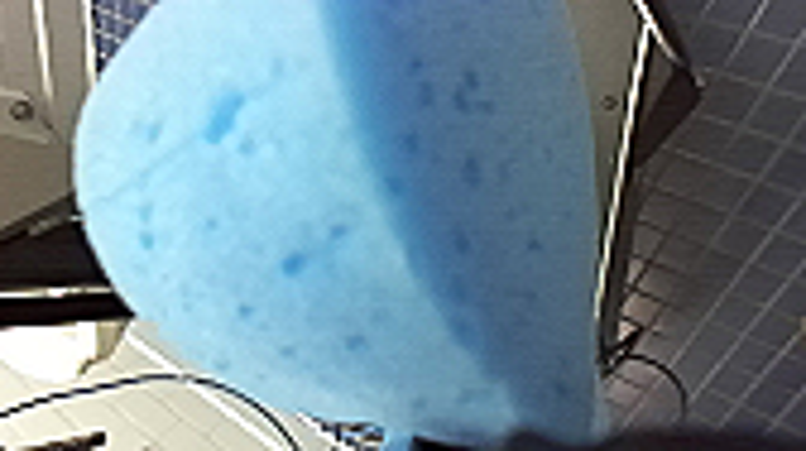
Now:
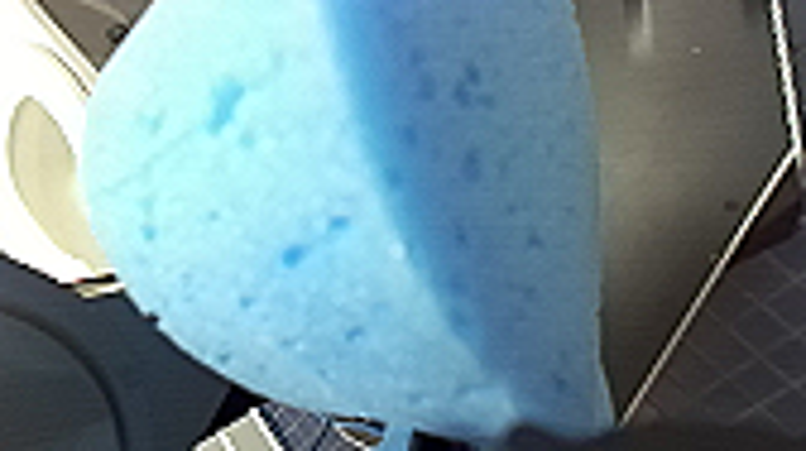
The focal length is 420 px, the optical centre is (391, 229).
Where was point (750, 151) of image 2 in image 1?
[609, 32]
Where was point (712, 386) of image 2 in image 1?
[706, 258]
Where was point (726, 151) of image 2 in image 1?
[586, 40]
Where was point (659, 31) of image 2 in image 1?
out of view
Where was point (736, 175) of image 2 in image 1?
[604, 61]
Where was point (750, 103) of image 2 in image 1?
out of view
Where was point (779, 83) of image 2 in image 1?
out of view
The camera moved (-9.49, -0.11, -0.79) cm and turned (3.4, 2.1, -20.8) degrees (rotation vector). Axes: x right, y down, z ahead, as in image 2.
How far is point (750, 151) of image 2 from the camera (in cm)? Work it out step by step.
Same point in image 1: (609, 32)
Lens distortion: small
With the camera's turn undone = (609, 32) rotated by (-3.4, -2.1, 20.8) degrees = (635, 148)
Shift in x = 635 - 750 = -115 px
Pixels from centre = 635 - 391 = 244 px
Depth = (focal length × move right - pixels from centre × move ahead) / shift = (420 × (-9.49) - 244 × (-0.79)) / (-115) = (-3985.8 - (-192.76)) / (-115) = -3793.04 / (-115) = 33.0 cm
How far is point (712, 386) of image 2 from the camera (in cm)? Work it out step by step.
Same point in image 1: (706, 258)
Lens distortion: small
With the camera's turn undone = (706, 258) rotated by (-3.4, -2.1, 20.8) degrees = (652, 388)
Shift in x = 652 - 712 = -60 px
Pixels from centre = 652 - 391 = 261 px
Depth = (focal length × move right - pixels from centre × move ahead) / shift = (420 × (-9.49) - 261 × (-0.79)) / (-60) = (-3985.8 - (-206.19)) / (-60) = -3779.61 / (-60) = 63.0 cm
